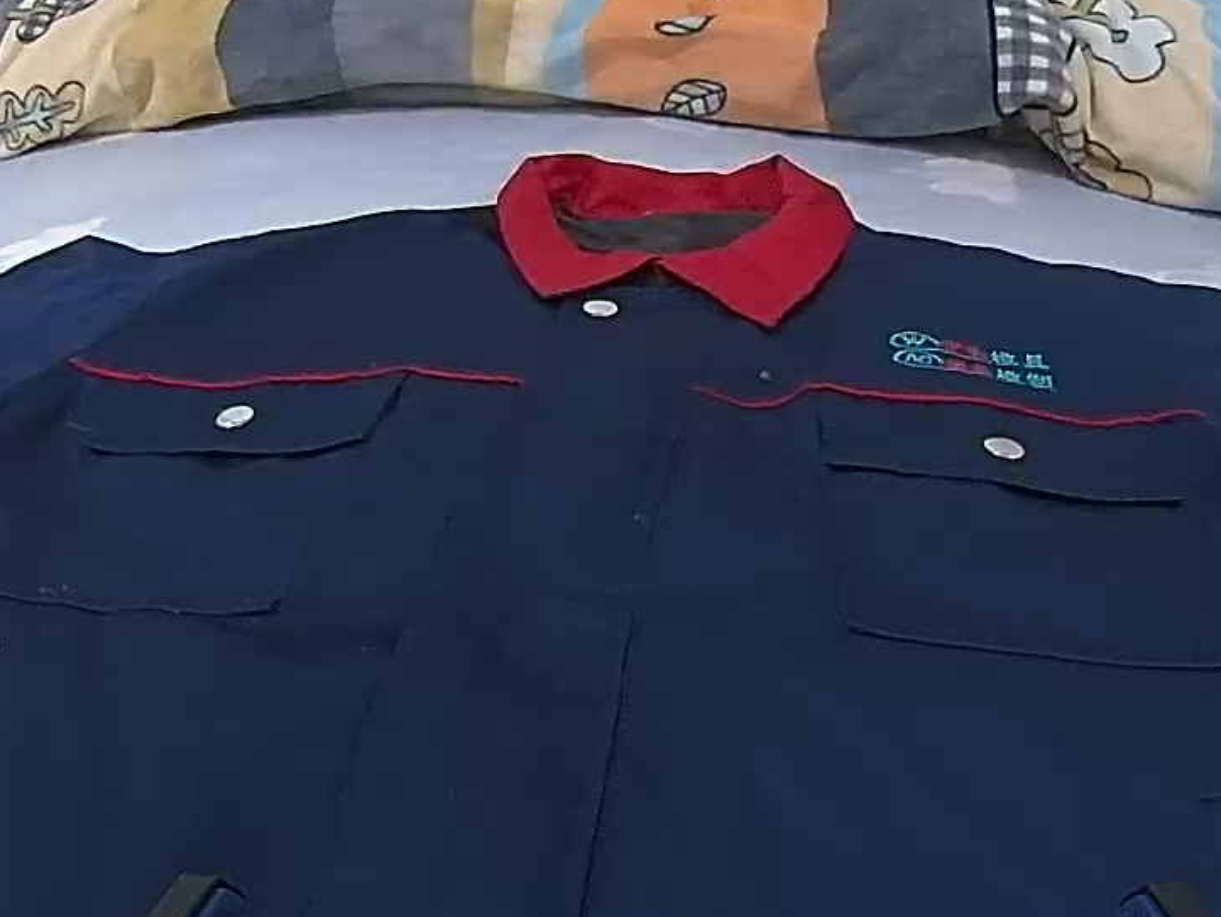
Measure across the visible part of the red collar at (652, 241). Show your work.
Physical span ≈ 16.7 cm
Opposite edges: (499, 239), (847, 244)
Apparent span = √((847 - 499)² + (244 - 239)²) = 348 px
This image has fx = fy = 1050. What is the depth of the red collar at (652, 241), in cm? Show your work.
Distance from the camera = focal length × physical span / apparent span = 1050 × 16.7 / 348 = 50.4 cm
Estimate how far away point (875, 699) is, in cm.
25.1
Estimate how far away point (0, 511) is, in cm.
31.8
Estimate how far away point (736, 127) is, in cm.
70.4
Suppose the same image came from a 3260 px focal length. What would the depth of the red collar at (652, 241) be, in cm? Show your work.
Distance from the camera = focal length × physical span / apparent span = 3260 × 16.7 / 348 = 156.4 cm
